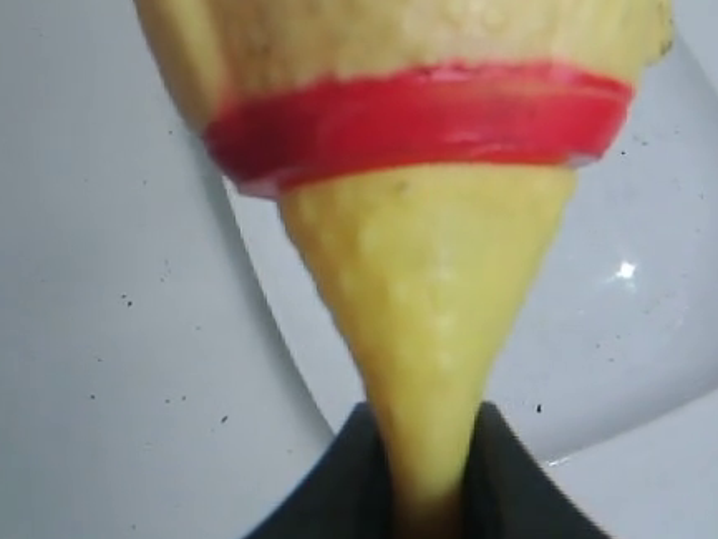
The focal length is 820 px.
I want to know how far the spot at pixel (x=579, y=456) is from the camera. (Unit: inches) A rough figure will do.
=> 13
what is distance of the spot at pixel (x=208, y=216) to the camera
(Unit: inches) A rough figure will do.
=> 14
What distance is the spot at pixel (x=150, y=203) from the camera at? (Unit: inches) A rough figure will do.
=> 14
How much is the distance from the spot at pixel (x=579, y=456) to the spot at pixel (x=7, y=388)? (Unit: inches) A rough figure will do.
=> 9
